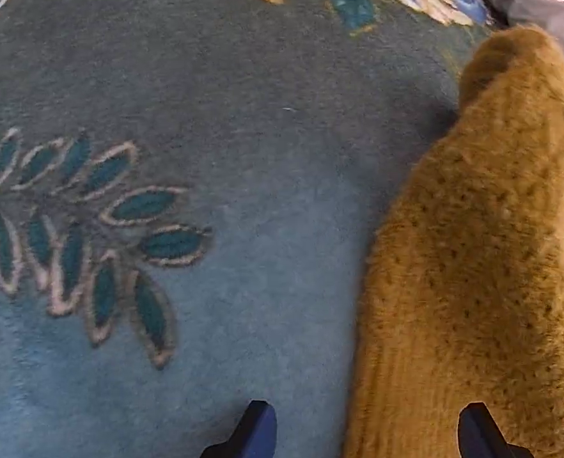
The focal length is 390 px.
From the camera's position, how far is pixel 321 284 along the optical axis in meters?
0.139

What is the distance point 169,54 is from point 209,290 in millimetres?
100

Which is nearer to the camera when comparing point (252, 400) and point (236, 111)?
point (252, 400)

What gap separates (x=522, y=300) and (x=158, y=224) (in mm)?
129

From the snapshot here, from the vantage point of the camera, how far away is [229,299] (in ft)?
0.407

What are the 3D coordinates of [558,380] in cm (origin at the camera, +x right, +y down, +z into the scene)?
(10.2, 5.4, 11.2)

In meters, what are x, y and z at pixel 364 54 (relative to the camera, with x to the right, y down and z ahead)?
(0.041, -0.099, 0.202)

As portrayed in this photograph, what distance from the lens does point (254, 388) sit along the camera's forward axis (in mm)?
116

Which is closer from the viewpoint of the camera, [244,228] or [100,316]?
[100,316]

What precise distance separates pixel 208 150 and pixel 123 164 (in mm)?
31

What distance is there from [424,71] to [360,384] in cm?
19.0

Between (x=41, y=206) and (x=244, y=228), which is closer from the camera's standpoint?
(x=41, y=206)

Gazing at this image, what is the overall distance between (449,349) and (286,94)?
12.6 centimetres

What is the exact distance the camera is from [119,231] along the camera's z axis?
11.7cm

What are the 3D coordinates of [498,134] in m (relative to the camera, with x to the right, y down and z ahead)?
(0.082, -0.041, 0.134)

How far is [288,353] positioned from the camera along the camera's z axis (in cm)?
12.5

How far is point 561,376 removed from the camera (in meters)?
0.112

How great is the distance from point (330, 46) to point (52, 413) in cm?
19.9

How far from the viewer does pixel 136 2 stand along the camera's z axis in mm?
153

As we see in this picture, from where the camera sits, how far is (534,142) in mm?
128

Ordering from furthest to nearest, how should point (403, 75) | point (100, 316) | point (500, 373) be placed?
point (403, 75)
point (500, 373)
point (100, 316)

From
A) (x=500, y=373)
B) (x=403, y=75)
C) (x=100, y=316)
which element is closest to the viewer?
(x=100, y=316)

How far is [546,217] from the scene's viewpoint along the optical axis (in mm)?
120
